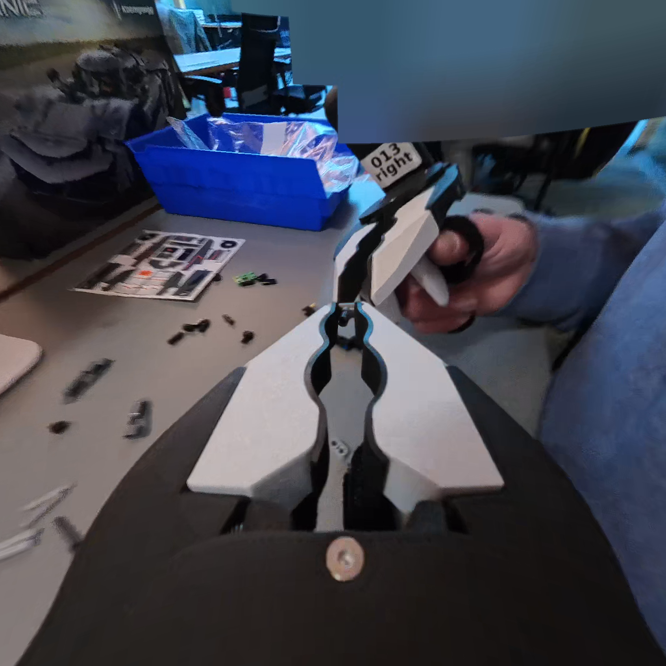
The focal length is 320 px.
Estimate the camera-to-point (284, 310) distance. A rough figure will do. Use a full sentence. The distance between the lens and point (284, 310) is 14 inches.
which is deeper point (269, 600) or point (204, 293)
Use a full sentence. Depth comparison of point (269, 600) and point (204, 293): the farther is point (204, 293).
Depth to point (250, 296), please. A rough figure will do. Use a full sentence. Looking through the camera, point (250, 296) is about 15 inches away.
